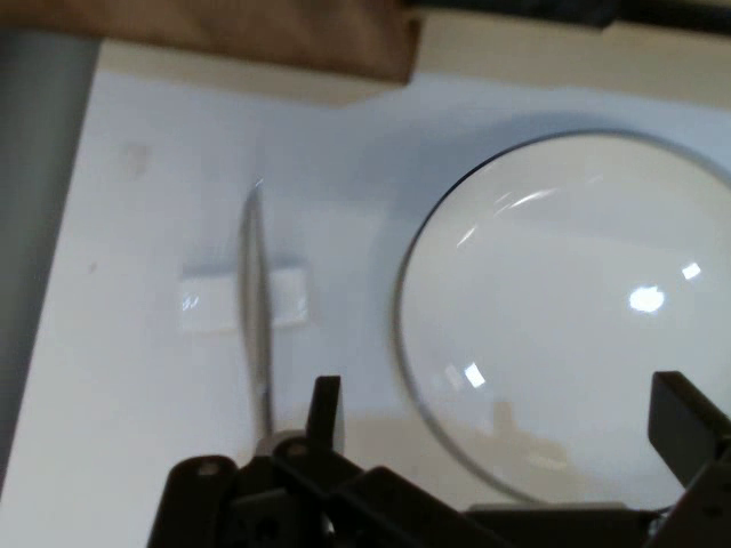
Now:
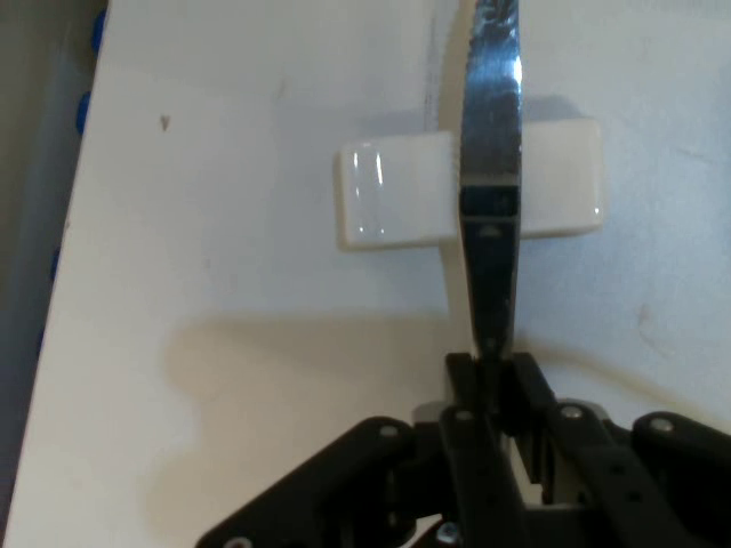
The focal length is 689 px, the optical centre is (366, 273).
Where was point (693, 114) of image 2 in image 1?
[363, 263]
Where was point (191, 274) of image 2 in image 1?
[103, 350]
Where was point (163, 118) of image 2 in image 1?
[93, 265]
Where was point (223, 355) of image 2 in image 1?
[118, 395]
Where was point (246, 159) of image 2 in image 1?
[135, 286]
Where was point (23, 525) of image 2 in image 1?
[6, 494]
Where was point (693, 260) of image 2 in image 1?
[363, 341]
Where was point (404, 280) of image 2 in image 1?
[216, 352]
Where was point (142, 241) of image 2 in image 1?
[78, 332]
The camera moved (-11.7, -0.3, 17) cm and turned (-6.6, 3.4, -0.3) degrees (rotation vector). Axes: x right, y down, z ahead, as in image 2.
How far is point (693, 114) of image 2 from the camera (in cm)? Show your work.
Match in image 1: (363, 263)
Lens distortion: small
Without the rotation = (363, 263) rotated by (6.6, -3.4, 0.3) degrees = (322, 183)
Parallax in x = 322 - 693 = -371 px
Pixels from centre = 322 - 366 = -44 px
Depth = (focal length * move right - pixels from centre * move ahead) / parallax = (689 * (-11.7) - (-44) * 17) / (-371) = (-8061.3 - (-748)) / (-371) = -7313.3 / (-371) = 19.7 cm
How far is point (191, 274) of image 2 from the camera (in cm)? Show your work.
Match in image 1: (103, 350)
Lens distortion: small
Without the rotation = (103, 350) rotated by (6.6, -3.4, 0.3) degrees = (57, 270)
Parallax in x = 57 - 191 = -134 px
Pixels from centre = 57 - 366 = -309 px
Depth = (focal length * move right - pixels from centre * move ahead) / parallax = (689 * (-11.7) - (-309) * 17) / (-134) = (-8061.3 - (-5253)) / (-134) = -2808.3 / (-134) = 21.0 cm
